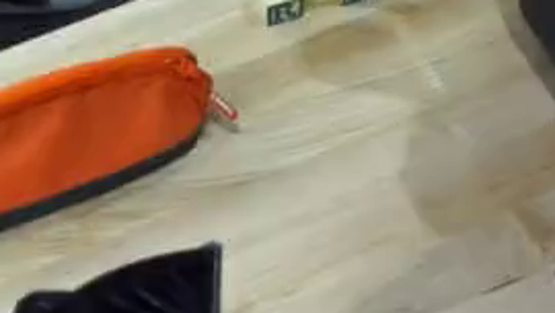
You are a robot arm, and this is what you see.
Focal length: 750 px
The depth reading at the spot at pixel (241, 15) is 596mm.
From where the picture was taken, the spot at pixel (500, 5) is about 604mm away.
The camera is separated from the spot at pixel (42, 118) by 472mm.
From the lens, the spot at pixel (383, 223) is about 535mm away.
